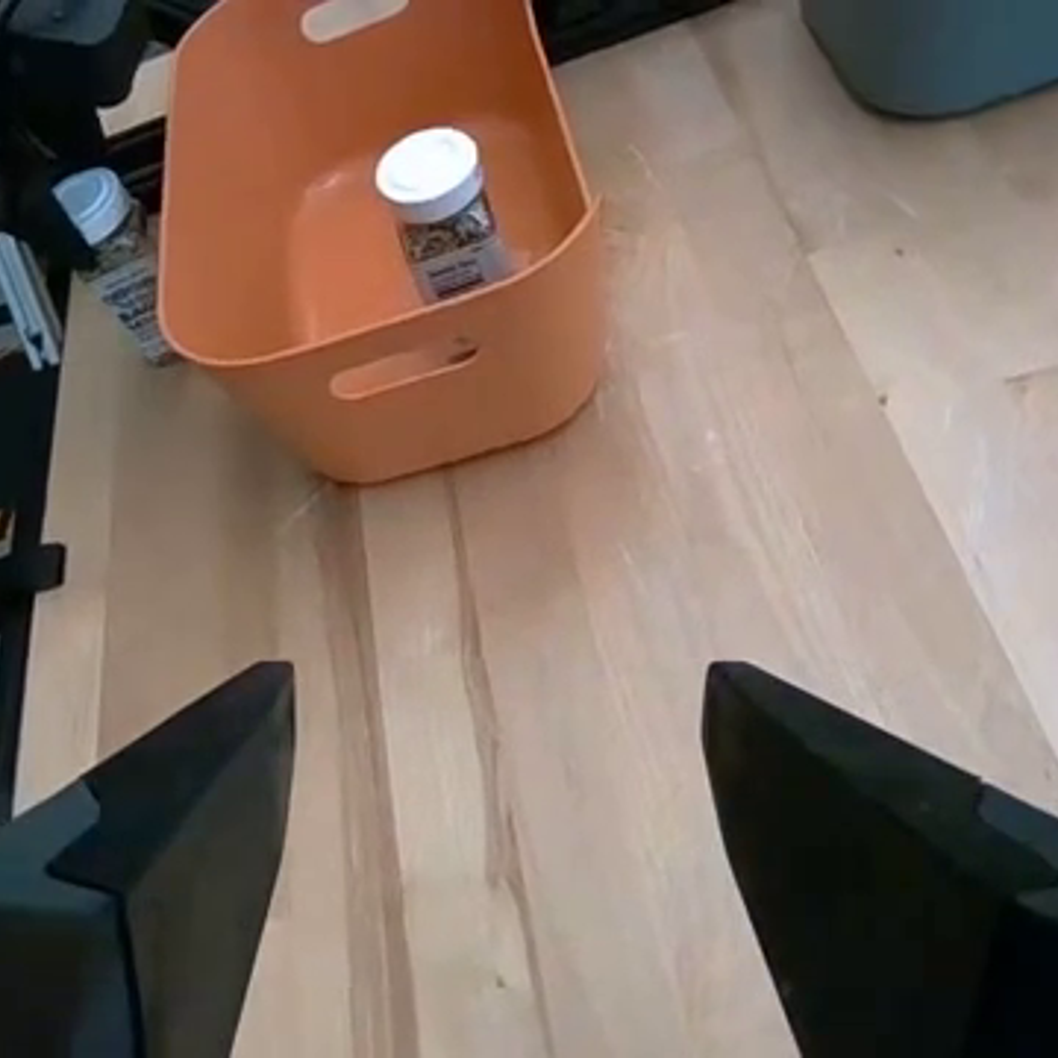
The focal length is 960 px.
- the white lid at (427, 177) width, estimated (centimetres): 4.3
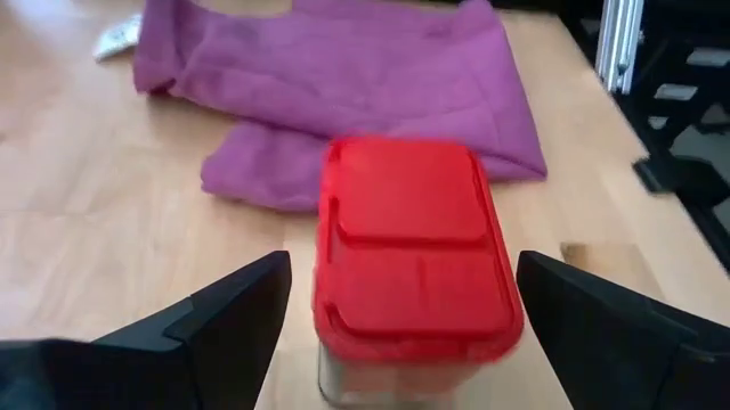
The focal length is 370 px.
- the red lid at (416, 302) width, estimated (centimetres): 4.6
